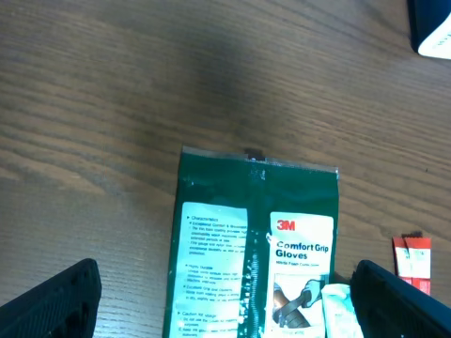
is the red packet left of the jaws No
What's the depth to the red packet (inches)? 10.7 inches
